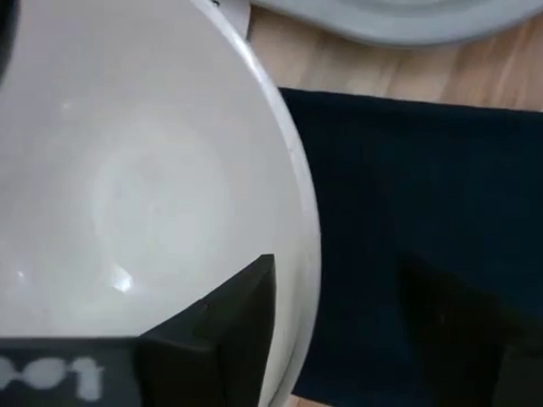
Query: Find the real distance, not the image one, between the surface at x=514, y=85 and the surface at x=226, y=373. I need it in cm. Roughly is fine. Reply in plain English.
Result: The vector from the surface at x=514, y=85 to the surface at x=226, y=373 has a length of 14 cm.
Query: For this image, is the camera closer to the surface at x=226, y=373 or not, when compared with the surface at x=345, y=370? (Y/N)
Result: Y
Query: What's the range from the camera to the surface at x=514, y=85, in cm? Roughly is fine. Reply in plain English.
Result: The surface at x=514, y=85 sits 13 cm from the camera.
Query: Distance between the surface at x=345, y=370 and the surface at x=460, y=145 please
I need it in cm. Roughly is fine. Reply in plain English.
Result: The segment joining the surface at x=345, y=370 and the surface at x=460, y=145 has a length of 10 cm.
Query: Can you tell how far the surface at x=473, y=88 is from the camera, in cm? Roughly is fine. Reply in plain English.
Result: The surface at x=473, y=88 has a depth from the camera of 13 cm.
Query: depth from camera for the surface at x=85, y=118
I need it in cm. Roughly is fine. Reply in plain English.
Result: The picture puts the surface at x=85, y=118 at a depth of 14 cm.
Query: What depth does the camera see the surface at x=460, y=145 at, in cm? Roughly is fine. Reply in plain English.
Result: The surface at x=460, y=145 lies at roughly 13 cm from the camera.
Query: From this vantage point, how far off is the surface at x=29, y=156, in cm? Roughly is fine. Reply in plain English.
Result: In this image, the depth of the surface at x=29, y=156 is roughly 14 cm.
